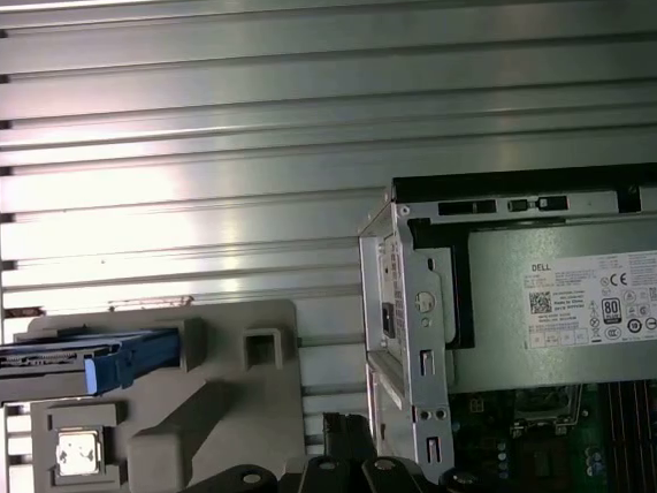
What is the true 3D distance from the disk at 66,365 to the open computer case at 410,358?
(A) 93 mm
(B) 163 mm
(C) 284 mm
B
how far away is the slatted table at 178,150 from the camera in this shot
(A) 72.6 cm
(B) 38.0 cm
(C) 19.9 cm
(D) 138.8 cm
B
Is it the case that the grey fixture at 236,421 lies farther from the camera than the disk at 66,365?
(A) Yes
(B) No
A
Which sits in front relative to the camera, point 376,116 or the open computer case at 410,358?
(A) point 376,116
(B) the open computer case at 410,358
B
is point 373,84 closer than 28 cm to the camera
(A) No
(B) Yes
A
